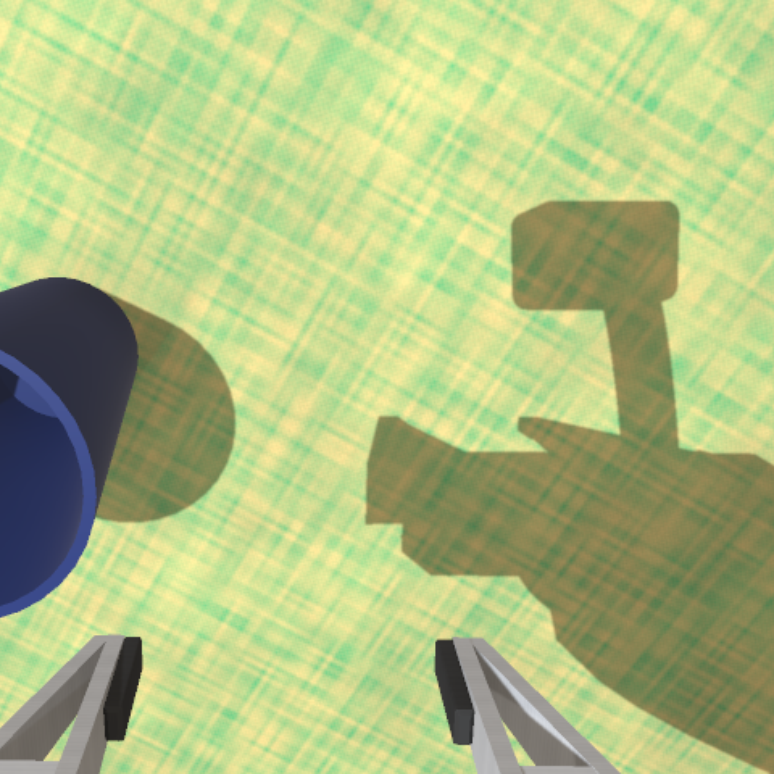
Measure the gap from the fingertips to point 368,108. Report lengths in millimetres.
212 mm.
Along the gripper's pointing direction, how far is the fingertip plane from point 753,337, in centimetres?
19.9 cm.
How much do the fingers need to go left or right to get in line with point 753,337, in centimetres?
15.2 cm right.
